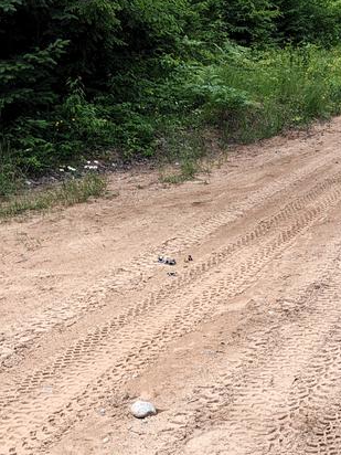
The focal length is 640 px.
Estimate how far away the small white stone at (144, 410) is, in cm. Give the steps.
Edge pixels: (129, 408), (156, 408)
True size ≈ 14.5 cm
Apparent size = 156 - 129 = 27 px
Distance from the camera = focal length × true size / apparent size = 640 × 14.5 / 27 = 343.7 cm
